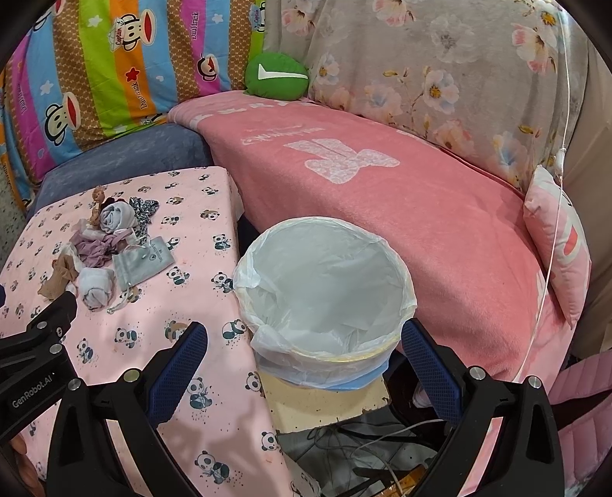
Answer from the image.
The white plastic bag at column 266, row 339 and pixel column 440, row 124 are 938 mm apart.
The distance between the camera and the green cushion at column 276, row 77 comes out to 1008 mm.
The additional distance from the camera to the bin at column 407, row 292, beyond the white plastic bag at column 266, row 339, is 73 mm.
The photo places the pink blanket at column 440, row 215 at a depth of 421 mm.
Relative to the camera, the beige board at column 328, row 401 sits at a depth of 402 mm.
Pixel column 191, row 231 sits 363 mm from the camera.
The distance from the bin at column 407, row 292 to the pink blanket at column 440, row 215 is 213 mm.
